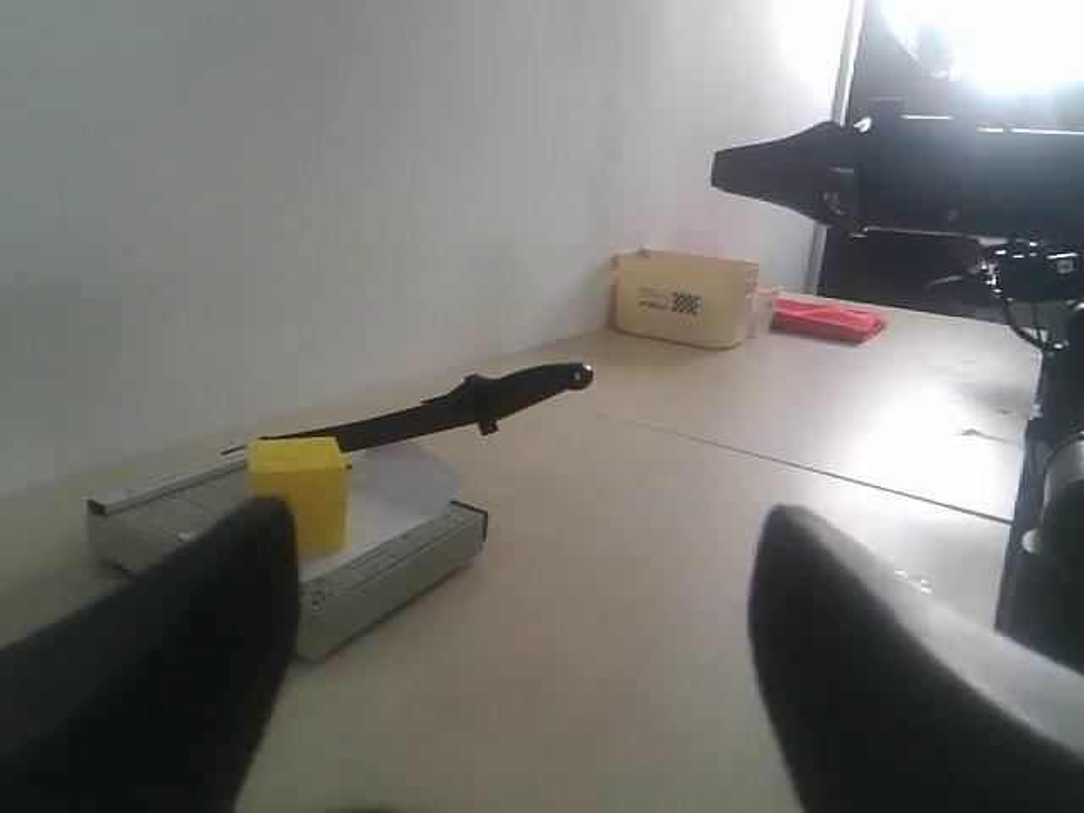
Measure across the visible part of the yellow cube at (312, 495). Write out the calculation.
Physical size ≈ 5.9 cm
Opposite edges: (253, 495), (346, 495)
Apparent size = 346 − 253 = 93 px
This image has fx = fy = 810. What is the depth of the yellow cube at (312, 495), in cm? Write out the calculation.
Depth = focal length × physical size ÷ apparent size = 810 × 5.9 ÷ 93 = 51.4 cm
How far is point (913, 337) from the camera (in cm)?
163.0
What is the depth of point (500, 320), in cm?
121.2
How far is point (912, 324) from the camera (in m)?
1.77
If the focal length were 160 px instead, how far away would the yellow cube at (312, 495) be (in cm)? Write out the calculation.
Depth = focal length × physical size ÷ apparent size = 160 × 5.9 ÷ 93 = 10.2 cm
